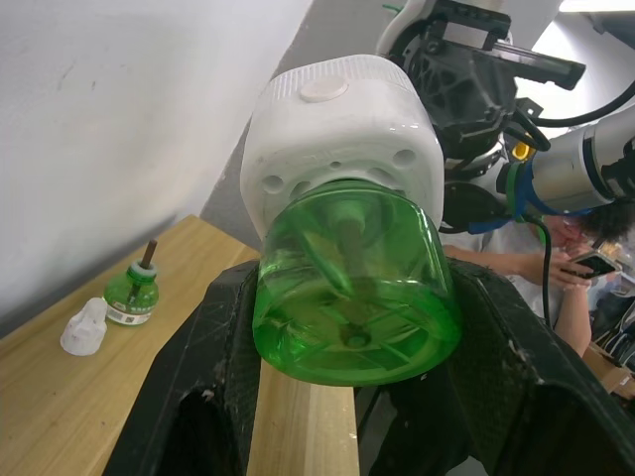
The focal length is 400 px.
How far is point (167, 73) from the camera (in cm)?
33.8
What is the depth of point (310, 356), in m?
0.08
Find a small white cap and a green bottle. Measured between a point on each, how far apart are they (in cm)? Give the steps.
Small white cap: at (84, 331), depth ≈ 27.3 cm
Green bottle: at (358, 307), depth ≈ 7.2 cm
Gap across the image ≈ 17.7 cm
Depth gap = 27.3 - 7.2 = 20.1 cm
Total distance = √(gap across the image² + depth gap²) = √(17.7² + 20.1²) = 26.8 cm
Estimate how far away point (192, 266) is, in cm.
44.3
